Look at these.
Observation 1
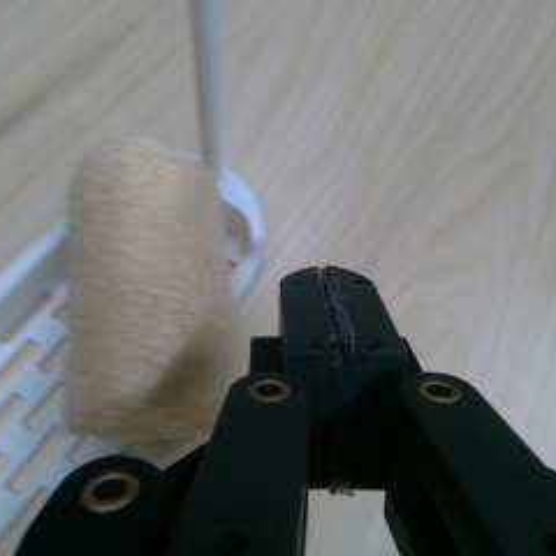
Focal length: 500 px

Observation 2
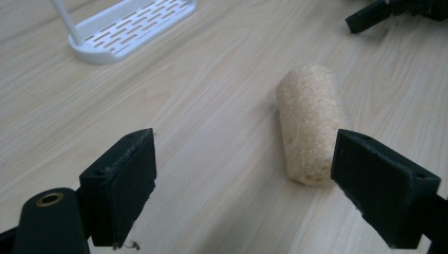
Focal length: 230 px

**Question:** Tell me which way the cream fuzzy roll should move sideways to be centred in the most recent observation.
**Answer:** left

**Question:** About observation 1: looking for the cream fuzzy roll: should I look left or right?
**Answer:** left

